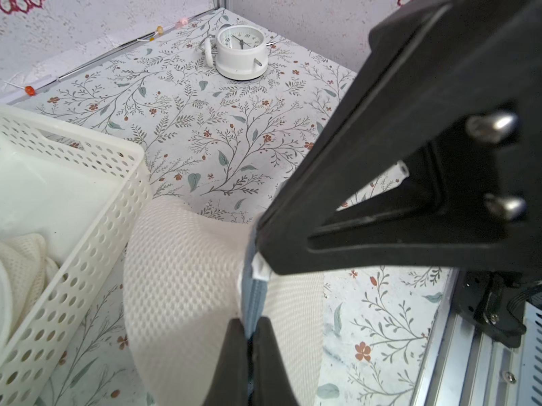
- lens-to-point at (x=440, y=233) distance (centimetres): 6.9
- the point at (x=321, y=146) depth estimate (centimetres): 6.5
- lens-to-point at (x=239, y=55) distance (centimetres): 43.5
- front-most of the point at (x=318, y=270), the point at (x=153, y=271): point at (x=318, y=270)
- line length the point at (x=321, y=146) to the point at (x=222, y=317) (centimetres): 7.3
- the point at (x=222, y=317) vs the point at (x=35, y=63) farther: point at (x=35, y=63)
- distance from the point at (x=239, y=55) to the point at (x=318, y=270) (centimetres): 46.5
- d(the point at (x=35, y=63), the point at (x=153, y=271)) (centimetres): 57.6
